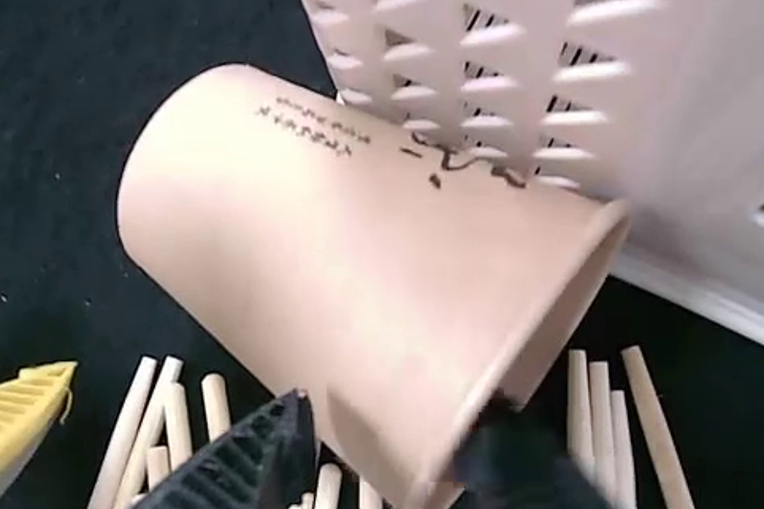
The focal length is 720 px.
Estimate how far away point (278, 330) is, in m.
0.136
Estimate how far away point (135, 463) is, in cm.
18.3
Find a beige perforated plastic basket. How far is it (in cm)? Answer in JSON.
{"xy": [663, 92], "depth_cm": 10.6}
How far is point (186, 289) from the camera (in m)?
0.152
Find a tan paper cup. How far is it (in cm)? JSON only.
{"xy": [347, 267], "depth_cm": 12.6}
